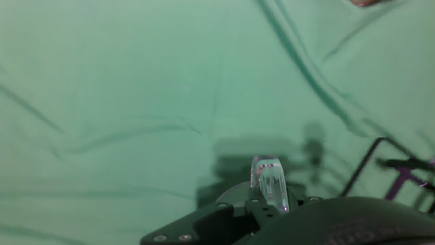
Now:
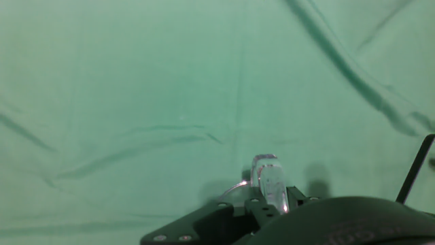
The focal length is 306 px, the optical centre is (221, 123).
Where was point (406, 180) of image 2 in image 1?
[353, 174]
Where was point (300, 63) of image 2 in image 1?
[270, 70]
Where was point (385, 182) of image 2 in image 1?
[335, 175]
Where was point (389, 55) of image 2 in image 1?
[350, 66]
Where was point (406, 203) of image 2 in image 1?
[350, 194]
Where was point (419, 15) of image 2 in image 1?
[382, 31]
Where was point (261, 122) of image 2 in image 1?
[233, 119]
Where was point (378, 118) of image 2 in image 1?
[334, 121]
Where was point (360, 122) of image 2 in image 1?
[318, 123]
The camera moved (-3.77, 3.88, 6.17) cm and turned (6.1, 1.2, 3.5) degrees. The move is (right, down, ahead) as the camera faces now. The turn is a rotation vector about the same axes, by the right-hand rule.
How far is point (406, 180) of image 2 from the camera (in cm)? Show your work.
Match in image 1: (353, 174)
Lens distortion: small
With the camera's turn undone = (353, 174) rotated by (-6.1, -1.2, -3.5) degrees = (352, 199)
Disparity in x = 352 - 406 = -54 px
Pixels from centre = 352 - 221 = 131 px
Depth = (focal length · move right - pixels from centre · move ahead) / disparity = (306 · (-3.77) - 131 · 6.17) / (-54) = (-1153.62 - 808.27) / (-54) = -1961.89 / (-54) = 36.3 cm
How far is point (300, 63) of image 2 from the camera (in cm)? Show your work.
Match in image 1: (270, 70)
Lens distortion: small
With the camera's turn undone = (270, 70) rotated by (-6.1, -1.2, -3.5) degrees = (261, 101)
Disparity in x = 261 - 300 = -39 px
Pixels from centre = 261 - 221 = 40 px
Depth = (focal length · move right - pixels from centre · move ahead) / disparity = (306 · (-3.77) - 40 · 6.17) / (-39) = (-1153.62 - 246.8) / (-39) = -1400.42 / (-39) = 35.9 cm
